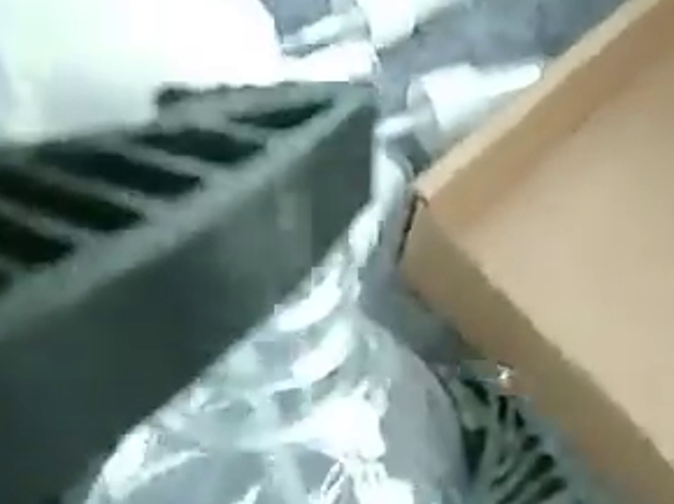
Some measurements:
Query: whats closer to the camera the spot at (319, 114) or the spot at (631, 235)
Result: the spot at (319, 114)
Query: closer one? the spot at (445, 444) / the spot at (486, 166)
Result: the spot at (445, 444)
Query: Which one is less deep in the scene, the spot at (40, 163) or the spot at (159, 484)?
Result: the spot at (40, 163)
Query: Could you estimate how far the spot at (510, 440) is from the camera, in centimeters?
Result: 11.1 cm
